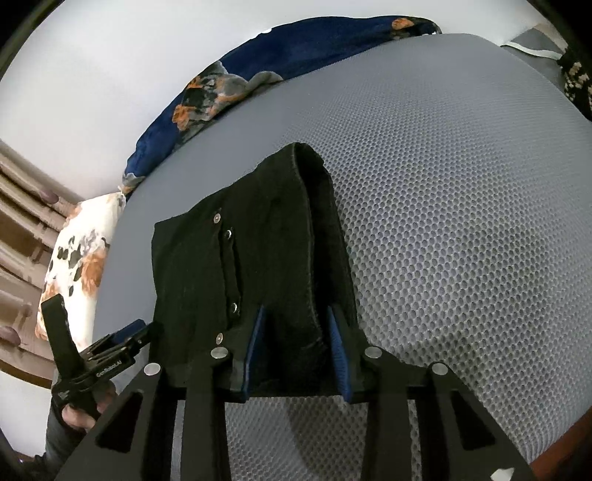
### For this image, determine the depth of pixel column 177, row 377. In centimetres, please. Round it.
7 centimetres

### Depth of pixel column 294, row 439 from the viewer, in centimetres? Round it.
12 centimetres

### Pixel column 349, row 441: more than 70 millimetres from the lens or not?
Yep

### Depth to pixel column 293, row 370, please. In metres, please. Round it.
0.12 metres

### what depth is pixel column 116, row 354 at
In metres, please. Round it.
0.16 metres

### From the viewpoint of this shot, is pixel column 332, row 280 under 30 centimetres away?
Yep

